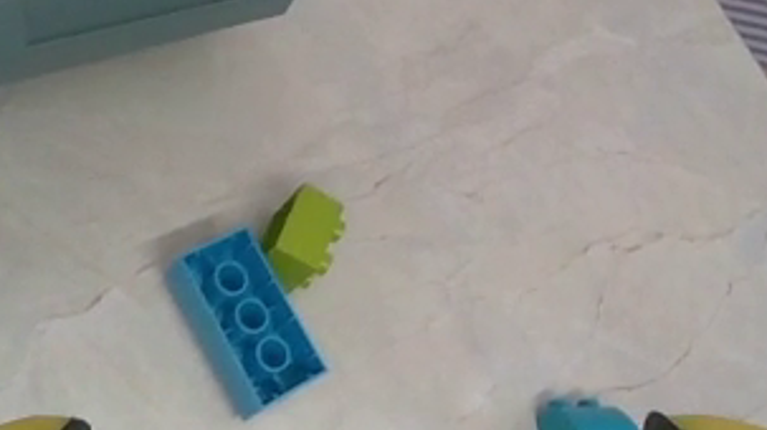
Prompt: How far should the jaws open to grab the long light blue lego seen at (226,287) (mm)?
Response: Just about 36 millimeters.

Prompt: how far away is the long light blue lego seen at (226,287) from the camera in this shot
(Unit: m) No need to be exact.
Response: About 0.38 meters.

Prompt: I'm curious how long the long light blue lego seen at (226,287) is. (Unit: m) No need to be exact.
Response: Probably 0.06 meters.

